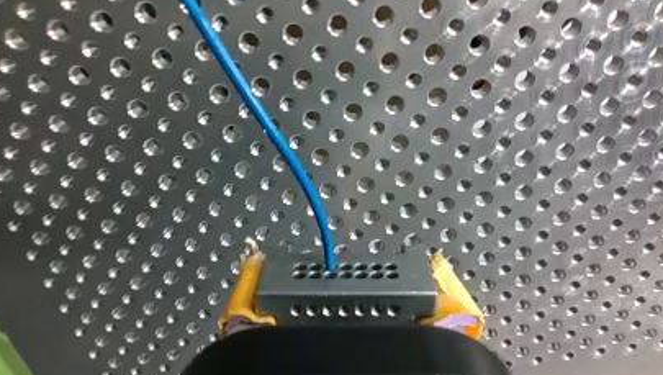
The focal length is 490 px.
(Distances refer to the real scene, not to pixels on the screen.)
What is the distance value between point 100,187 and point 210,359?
0.205 m

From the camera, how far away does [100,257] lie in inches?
11.03

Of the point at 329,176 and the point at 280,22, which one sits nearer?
the point at 280,22

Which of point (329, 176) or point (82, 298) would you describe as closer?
point (329, 176)

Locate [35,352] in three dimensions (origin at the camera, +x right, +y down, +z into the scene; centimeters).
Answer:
(-19.1, 10.7, 31.8)

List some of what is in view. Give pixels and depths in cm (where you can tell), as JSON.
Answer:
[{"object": "dark perforated rectangular connector", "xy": [346, 280], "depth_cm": 11.3}, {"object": "thin blue cable", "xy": [257, 108]}]

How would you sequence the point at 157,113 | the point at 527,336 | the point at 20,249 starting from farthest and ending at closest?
the point at 527,336
the point at 20,249
the point at 157,113

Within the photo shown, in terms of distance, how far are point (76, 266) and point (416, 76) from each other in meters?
0.215

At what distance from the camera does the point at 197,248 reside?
27.8 cm

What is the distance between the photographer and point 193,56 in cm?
22.5

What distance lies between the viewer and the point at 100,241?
279mm

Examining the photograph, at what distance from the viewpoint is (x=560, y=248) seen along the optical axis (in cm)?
28.0

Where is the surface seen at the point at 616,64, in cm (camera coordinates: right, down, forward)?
(13.1, -5.6, 22.8)

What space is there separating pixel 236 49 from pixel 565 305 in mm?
240

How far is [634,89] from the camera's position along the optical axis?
9.15 inches

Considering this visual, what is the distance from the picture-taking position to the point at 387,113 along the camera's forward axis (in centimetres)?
23.8

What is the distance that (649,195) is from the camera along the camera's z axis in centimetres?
26.0

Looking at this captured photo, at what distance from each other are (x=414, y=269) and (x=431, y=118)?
136 mm
